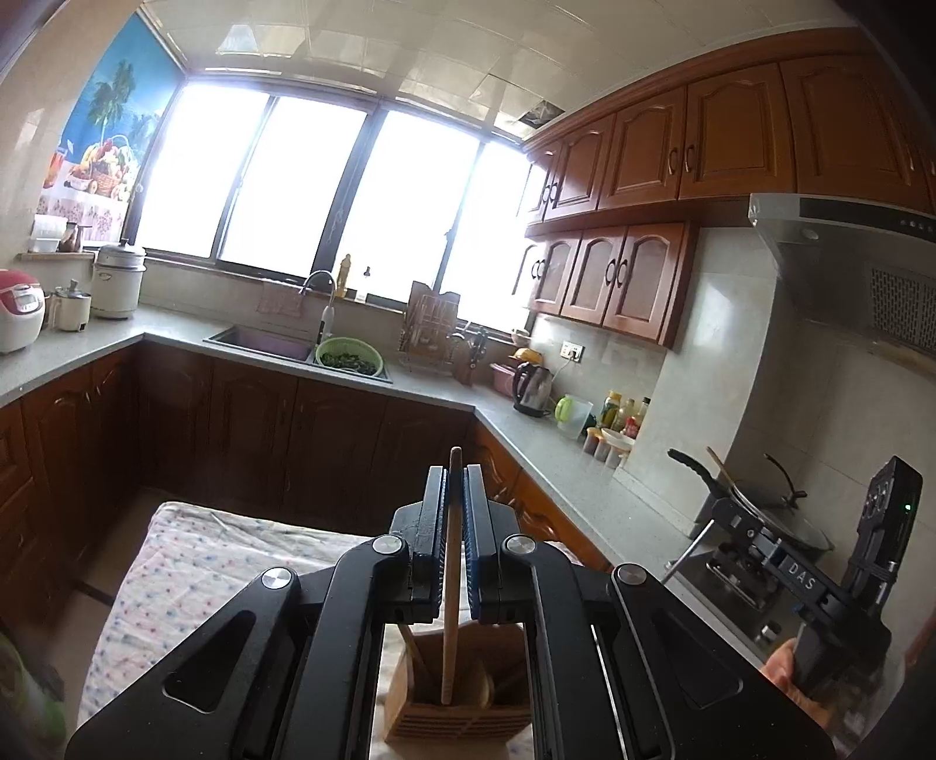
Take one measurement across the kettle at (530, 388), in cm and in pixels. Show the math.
True span ≈ 17.9 cm
Edge pixels: (512, 386), (550, 392)
Span in pixels = √((550 − 512)² + (392 − 386)²) = 38 px
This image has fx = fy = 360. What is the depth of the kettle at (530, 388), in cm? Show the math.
Distance = focal length × true span ÷ span in pixels = 360 × 17.9 ÷ 38 = 169.6 cm
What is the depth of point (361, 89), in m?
1.556
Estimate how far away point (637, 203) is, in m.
0.980
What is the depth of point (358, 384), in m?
1.336
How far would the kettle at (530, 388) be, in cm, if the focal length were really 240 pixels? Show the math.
Distance = focal length × true span ÷ span in pixels = 240 × 17.9 ÷ 38 = 113.1 cm
